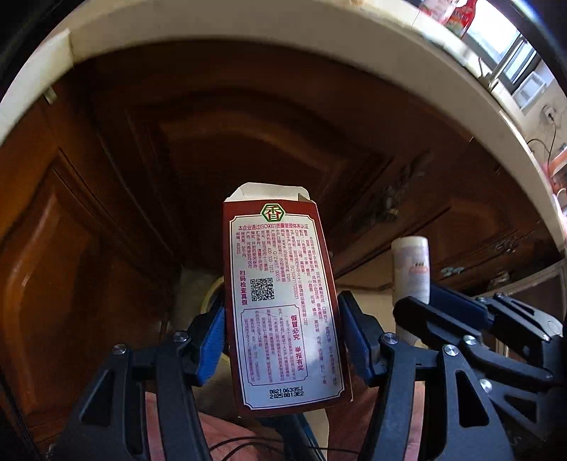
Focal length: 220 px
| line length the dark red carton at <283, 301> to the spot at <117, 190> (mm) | 290 |
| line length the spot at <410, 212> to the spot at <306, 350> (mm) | 248 |
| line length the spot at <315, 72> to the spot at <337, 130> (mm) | 53 |
